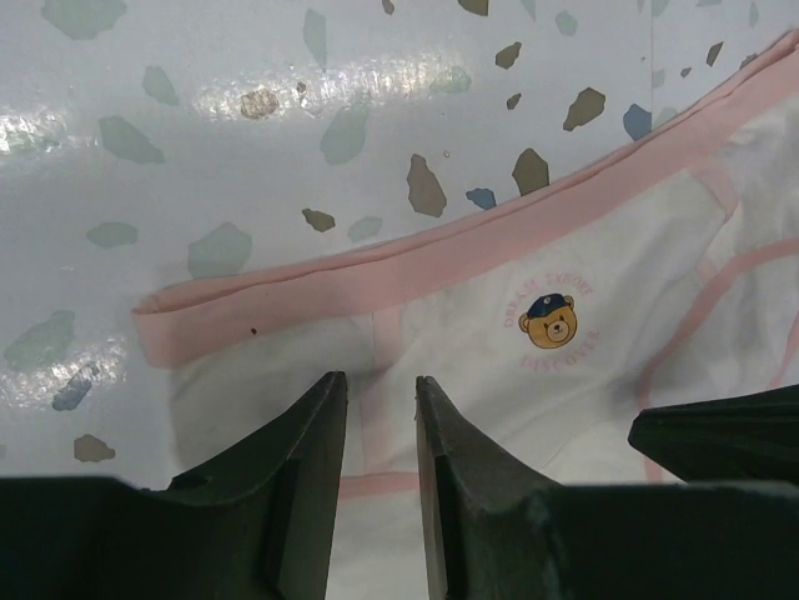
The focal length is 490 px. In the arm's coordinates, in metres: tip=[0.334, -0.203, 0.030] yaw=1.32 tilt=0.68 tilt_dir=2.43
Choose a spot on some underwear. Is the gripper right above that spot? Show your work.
Underwear: pixel (614, 293)
Spot straight below the gripper: (364, 364)
Offset right in the picture ~ 0.105 m
Offset up in the picture ~ 0.017 m
Picture right, in the arm's axes = (cos(yaw), sin(yaw)) = (cos(1.32), sin(1.32)) = (0.248, 0.969)
Picture up, in the arm's axes = (-sin(yaw), cos(yaw)) = (-0.969, 0.248)
Move = offset right * picture right + offset up * picture up = 0.105 * (0.248, 0.969) + 0.017 * (-0.969, 0.248) = (0.010, 0.106) m
Target = tip + move = (0.334, -0.203) + (0.010, 0.106) = (0.344, -0.097) m
Length of the move = sqrt(0.010**2 + 0.106**2) = 0.106 m
Lined up (within 0.02 m)? 0.106 >= 0.02, so no
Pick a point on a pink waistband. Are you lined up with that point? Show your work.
Pink waistband: pixel (192, 319)
Spot straight below the gripper: (364, 364)
Offset right in the picture ~ -0.052 m
Offset up in the picture ~ 0.021 m
Picture right, in the arm's axes = (cos(yaw), sin(yaw)) = (cos(1.32), sin(1.32)) = (0.248, 0.969)
Picture up, in the arm's axes = (-sin(yaw), cos(yaw)) = (-0.969, 0.248)
Move = offset right * picture right + offset up * picture up = -0.052 * (0.248, 0.969) + 0.021 * (-0.969, 0.248) = (-0.033, -0.045) m
Target = tip + move = (0.334, -0.203) + (-0.033, -0.045) = (0.301, -0.248) m
Length of the move = sqrt((-0.033)**2 + (-0.045)**2) = 0.056 m
Lined up (within 0.02 m)? 0.056 >= 0.02, so no
